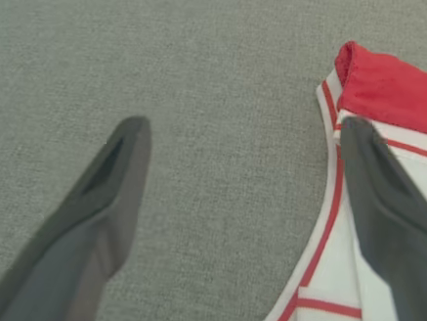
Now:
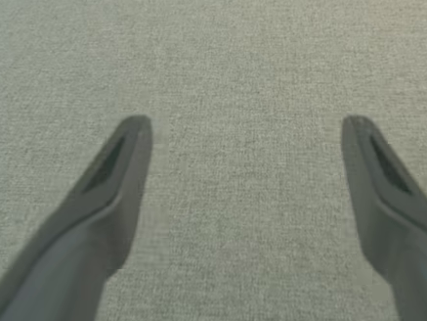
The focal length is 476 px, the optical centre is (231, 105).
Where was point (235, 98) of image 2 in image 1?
[257, 102]
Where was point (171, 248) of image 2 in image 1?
[179, 237]
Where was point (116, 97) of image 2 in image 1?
[146, 85]
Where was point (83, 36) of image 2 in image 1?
[122, 18]
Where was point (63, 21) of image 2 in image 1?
out of view
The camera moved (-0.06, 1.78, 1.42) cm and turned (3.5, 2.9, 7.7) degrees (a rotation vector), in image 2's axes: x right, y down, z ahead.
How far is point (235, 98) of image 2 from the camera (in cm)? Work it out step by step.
Match in image 1: (257, 102)
Lens distortion: small
Without the rotation = (257, 102) rotated by (-3.5, -2.9, -7.7) degrees = (234, 129)
Parallax in y = 129 - 98 = 31 px
Pixels from centre = 129 - 105 = 24 px
Depth = (focal length × move down - pixels from centre × move ahead) / parallax = (476 × 1.78 - 24 × 1.42) / 31 = (847.28 - 34.08) / 31 = 813.2 / 31 = 26.2 cm
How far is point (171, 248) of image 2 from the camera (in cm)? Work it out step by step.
Match in image 1: (179, 237)
Lens distortion: small
Without the rotation = (179, 237) rotated by (-3.5, -2.9, -7.7) degrees = (174, 277)
Parallax in y = 277 - 248 = 29 px
Pixels from centre = 277 - 105 = 172 px
Depth = (focal length × move down - pixels from centre × move ahead) / parallax = (476 × 1.78 - 172 × 1.42) / 29 = (847.28 - 244.24) / 29 = 603.04 / 29 = 20.8 cm
